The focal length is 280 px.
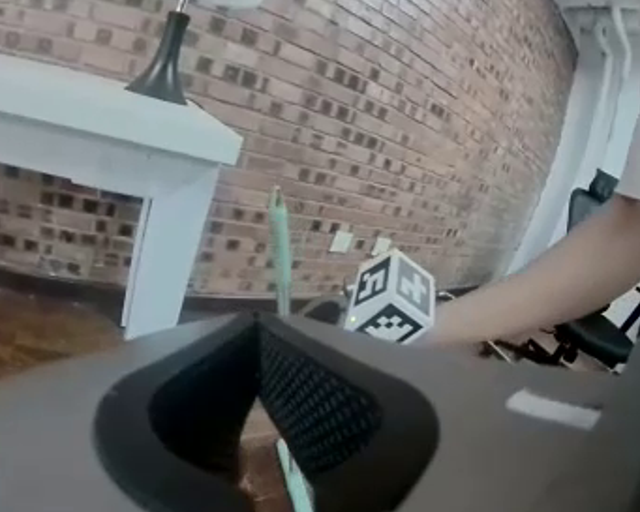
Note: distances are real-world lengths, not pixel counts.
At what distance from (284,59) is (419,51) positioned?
603 mm

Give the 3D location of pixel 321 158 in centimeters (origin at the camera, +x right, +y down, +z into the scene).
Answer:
(1.5, -33.5, 95.4)

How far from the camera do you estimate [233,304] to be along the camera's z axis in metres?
1.10

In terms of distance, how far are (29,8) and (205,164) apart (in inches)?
30.44

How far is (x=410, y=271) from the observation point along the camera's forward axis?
1.017ft

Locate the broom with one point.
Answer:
(276, 242)

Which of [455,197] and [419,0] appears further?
[455,197]

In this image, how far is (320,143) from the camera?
918mm

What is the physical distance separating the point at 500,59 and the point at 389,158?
0.96 m

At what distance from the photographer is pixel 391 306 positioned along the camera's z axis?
280mm

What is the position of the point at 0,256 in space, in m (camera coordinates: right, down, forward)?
(-0.968, 0.081, 0.559)

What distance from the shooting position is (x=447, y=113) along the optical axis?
118.0cm

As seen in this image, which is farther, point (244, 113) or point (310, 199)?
point (310, 199)

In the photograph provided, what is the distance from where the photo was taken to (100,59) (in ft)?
1.47

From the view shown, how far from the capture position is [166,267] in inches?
9.56

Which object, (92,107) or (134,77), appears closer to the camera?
(92,107)

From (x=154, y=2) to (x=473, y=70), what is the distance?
1401 mm

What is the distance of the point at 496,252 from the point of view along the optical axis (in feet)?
7.43
